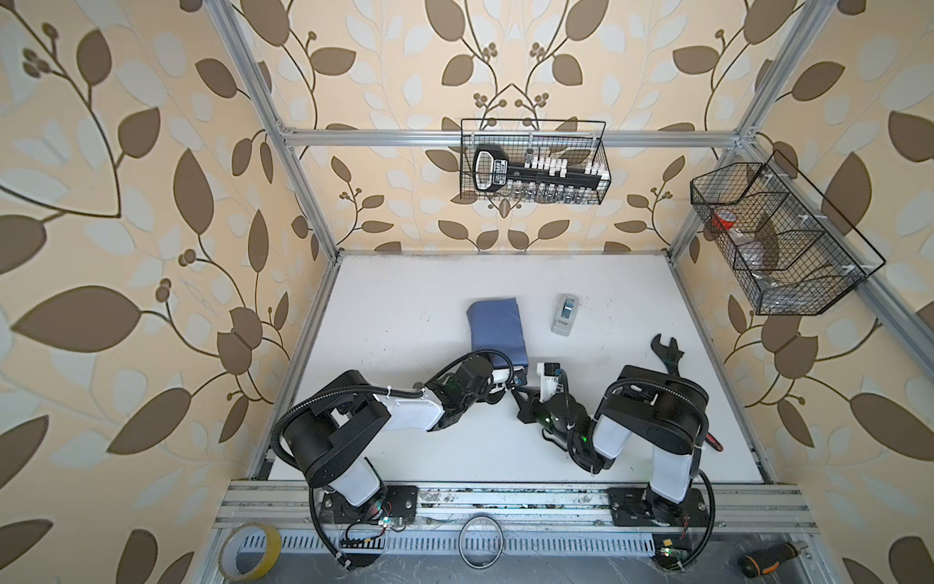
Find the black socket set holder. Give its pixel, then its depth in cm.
(493, 172), 85.8 cm
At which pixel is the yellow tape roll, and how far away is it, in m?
(273, 552), 0.712 m
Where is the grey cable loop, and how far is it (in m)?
(500, 553), 0.702 m
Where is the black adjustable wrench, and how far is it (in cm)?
(670, 355), 96.7 cm
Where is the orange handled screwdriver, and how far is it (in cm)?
(756, 564), 66.5 cm
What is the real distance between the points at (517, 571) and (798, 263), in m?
0.835
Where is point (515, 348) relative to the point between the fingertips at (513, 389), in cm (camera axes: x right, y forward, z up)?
0.7, 3.0, 9.7
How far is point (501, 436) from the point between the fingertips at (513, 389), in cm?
11.8
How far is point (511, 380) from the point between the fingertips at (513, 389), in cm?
14.5
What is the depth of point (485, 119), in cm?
90.7
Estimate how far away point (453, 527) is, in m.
0.736
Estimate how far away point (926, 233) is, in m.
0.553
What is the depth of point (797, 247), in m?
0.735
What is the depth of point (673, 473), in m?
0.581
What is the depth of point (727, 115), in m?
0.902
